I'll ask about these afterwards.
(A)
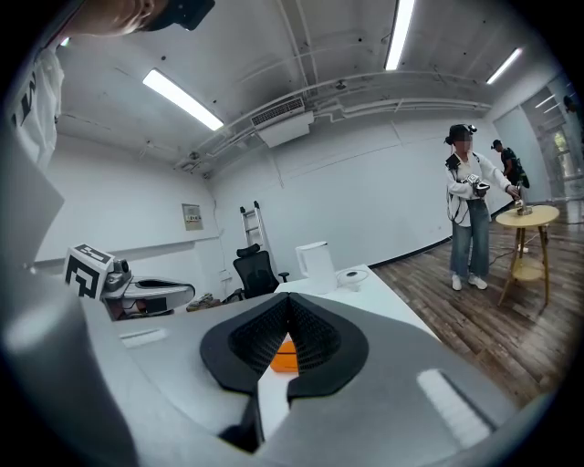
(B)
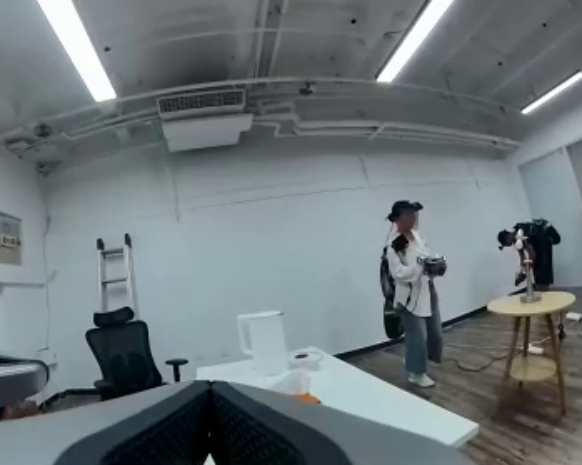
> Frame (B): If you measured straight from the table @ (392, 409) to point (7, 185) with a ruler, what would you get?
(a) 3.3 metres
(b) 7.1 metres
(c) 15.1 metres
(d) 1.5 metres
a
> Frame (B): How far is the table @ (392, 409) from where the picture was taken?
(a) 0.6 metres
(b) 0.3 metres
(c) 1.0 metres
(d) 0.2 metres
a
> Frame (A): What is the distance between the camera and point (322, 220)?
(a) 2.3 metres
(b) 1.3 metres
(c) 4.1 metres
a
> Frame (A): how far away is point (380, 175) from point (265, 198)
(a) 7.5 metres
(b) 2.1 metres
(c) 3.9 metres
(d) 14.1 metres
b
